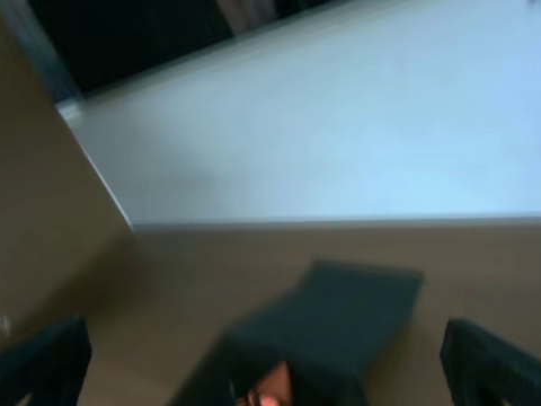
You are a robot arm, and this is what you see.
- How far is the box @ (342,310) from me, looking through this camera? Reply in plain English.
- It's roughly 53.6 centimeters from the lens.
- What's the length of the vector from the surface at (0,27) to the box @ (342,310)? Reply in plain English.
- Around 105.3 centimeters.
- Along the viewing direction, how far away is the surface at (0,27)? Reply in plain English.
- The surface at (0,27) sits about 90.0 centimeters away.
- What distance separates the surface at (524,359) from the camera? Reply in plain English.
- It's roughly 7.0 centimeters from the lens.
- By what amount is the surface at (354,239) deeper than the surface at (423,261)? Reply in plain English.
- My estimate is 10.4 centimeters.
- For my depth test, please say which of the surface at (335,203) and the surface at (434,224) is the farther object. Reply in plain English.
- The surface at (335,203), I'd say.
